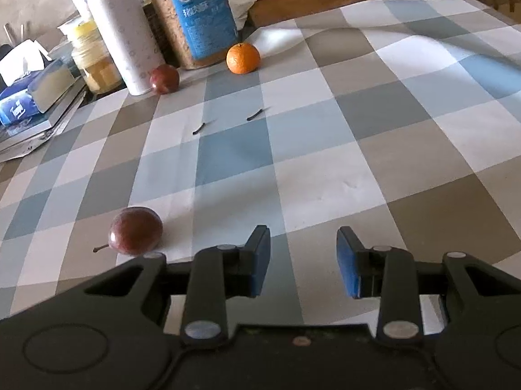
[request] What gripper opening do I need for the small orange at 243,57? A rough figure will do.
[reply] About 0.04 m across.
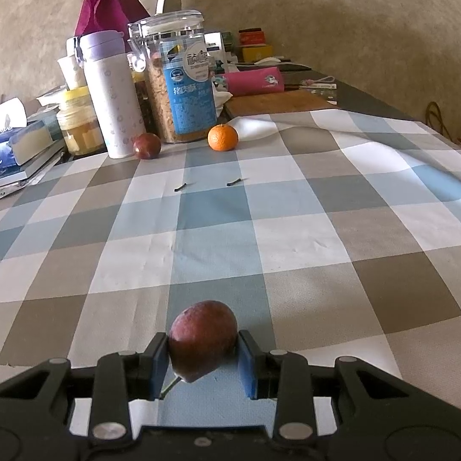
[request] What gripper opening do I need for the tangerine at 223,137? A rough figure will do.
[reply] About 0.04 m across.
